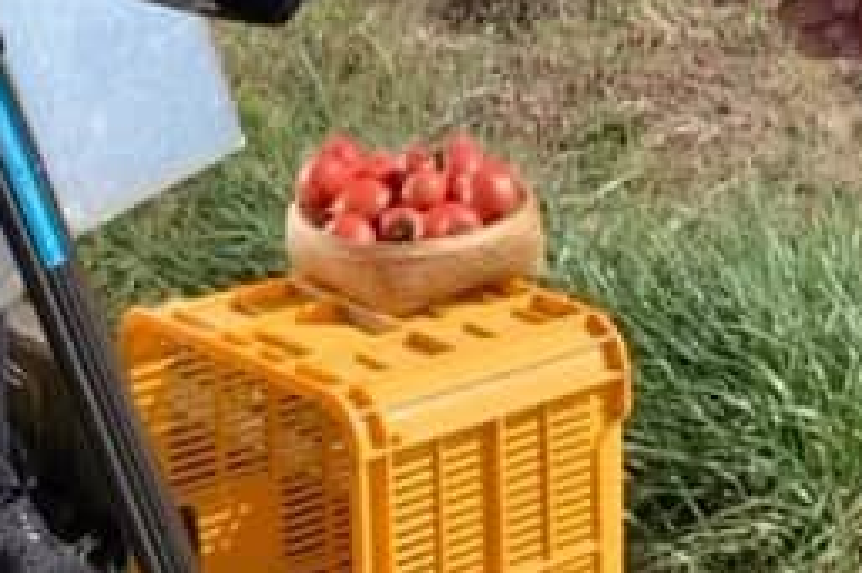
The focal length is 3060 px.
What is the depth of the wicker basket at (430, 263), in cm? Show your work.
Edges: (286, 267), (544, 255)
Physical span ≈ 28.7 cm
Span in pixels = √((544 − 286)² + (267 − 255)²) = 258 px
Distance = focal length × physical span ÷ span in pixels = 3060 × 28.7 ÷ 258 = 340.4 cm
